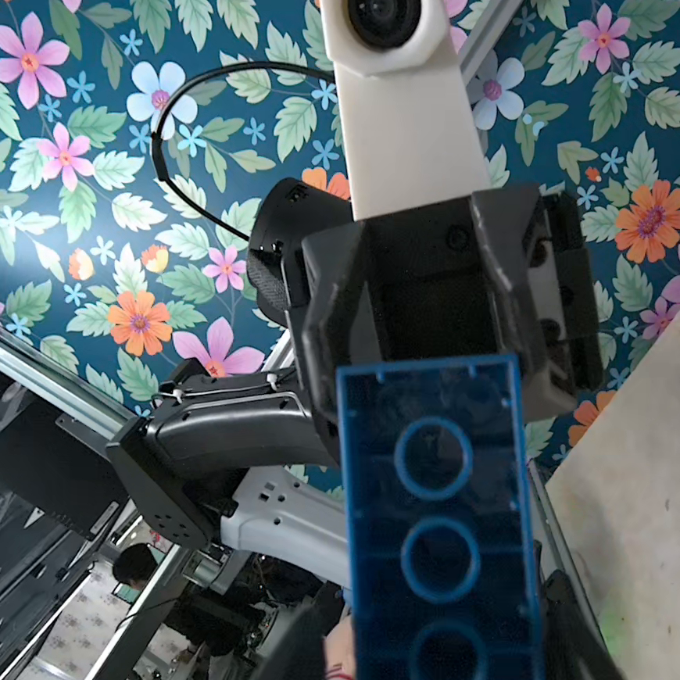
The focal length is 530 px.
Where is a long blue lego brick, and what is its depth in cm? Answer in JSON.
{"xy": [429, 418], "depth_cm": 9.2}
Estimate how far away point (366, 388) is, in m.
0.095
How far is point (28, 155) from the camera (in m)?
0.688
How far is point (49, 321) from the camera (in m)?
0.739
